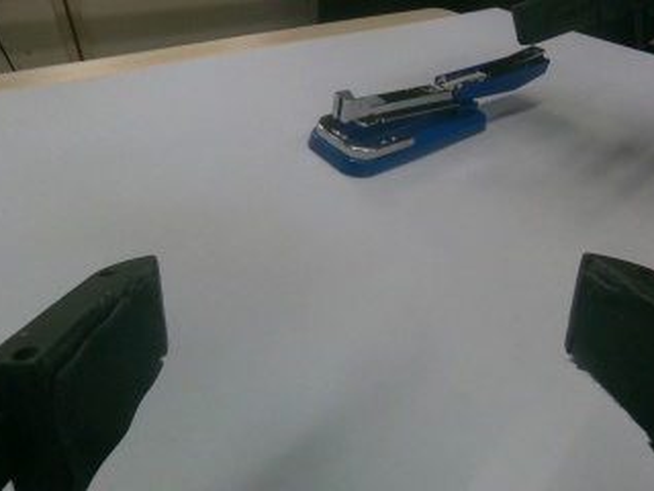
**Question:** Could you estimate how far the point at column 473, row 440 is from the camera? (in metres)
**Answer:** 0.153

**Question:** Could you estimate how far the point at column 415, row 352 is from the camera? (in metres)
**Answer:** 0.179

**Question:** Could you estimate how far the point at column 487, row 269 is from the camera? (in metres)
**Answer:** 0.219

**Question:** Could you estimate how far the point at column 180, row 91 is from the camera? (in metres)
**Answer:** 0.344

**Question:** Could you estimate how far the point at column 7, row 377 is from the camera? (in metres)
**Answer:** 0.057

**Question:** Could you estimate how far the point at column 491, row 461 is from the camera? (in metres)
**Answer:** 0.148

